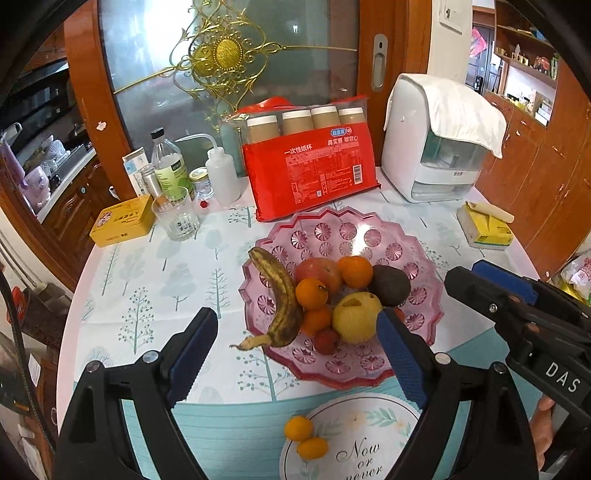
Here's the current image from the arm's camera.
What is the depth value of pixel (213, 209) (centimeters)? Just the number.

48.9

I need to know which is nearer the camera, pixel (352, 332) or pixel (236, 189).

pixel (352, 332)

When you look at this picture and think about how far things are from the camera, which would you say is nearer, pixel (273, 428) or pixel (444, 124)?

pixel (273, 428)

